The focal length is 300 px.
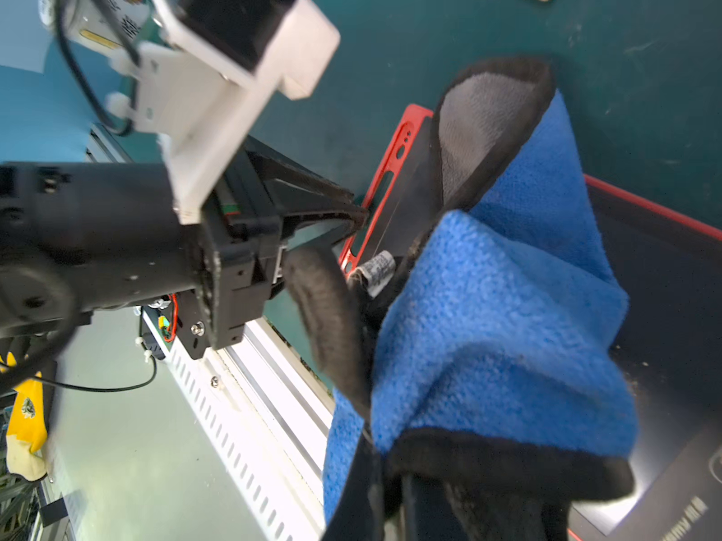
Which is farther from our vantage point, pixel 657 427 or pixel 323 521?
pixel 323 521

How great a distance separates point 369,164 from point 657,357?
0.606ft

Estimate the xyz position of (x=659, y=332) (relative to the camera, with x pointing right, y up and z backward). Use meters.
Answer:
(0.133, -0.026, -0.125)

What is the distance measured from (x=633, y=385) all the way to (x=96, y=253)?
0.22 meters

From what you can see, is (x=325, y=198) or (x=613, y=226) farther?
(x=325, y=198)

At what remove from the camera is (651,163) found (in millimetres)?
125

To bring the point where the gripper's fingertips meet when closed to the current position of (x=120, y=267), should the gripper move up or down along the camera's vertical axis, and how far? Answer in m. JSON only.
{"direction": "up", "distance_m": 0.047}

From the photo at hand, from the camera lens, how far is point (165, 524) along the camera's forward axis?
36.3 cm

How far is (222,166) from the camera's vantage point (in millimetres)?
111

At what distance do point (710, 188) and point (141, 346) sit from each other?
515 millimetres

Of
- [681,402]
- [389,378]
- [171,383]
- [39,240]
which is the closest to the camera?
[389,378]

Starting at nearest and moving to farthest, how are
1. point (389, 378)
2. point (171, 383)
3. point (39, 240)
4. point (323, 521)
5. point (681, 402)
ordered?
point (389, 378)
point (39, 240)
point (681, 402)
point (323, 521)
point (171, 383)

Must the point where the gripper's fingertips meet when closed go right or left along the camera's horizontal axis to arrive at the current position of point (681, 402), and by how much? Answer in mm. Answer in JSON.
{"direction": "right", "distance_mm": 129}

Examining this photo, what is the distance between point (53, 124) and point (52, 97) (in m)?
0.04

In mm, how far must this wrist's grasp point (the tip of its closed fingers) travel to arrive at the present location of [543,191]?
103

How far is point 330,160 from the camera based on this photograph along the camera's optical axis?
23.0 centimetres

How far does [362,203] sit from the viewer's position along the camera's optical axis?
0.22 meters

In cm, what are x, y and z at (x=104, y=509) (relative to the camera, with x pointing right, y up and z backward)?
(-33.8, -29.6, -45.3)

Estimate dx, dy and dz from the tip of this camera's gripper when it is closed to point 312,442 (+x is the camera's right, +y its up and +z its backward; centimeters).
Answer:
(-4.4, -7.7, -14.6)

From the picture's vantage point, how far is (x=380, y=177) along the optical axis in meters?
0.21

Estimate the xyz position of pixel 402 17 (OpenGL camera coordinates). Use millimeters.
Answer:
(29, 159, -195)

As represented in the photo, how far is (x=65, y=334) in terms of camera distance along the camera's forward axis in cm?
12.3

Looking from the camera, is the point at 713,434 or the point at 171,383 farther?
the point at 171,383

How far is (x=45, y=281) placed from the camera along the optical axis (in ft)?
0.34

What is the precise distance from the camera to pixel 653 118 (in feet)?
0.41

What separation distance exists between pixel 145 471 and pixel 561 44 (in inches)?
21.22

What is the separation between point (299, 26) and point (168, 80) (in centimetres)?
4.5
